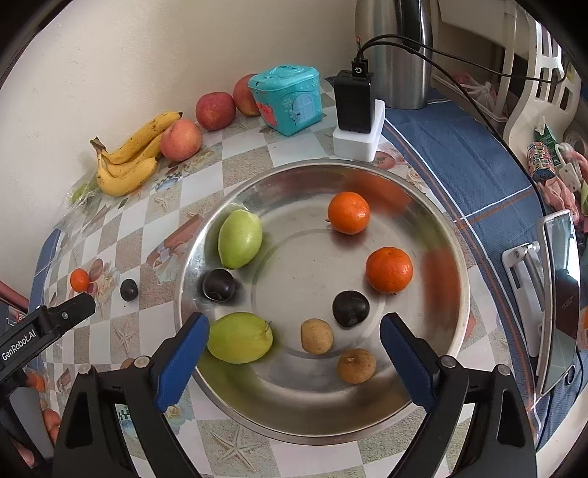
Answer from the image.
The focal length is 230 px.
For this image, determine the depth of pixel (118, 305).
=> 22.0 centimeters
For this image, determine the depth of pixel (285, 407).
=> 13.3 centimeters
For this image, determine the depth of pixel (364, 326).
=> 16.0 centimeters
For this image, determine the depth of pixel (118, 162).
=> 31.8 centimeters
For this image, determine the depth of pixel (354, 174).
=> 19.2 centimeters
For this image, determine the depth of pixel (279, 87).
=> 21.2 centimeters
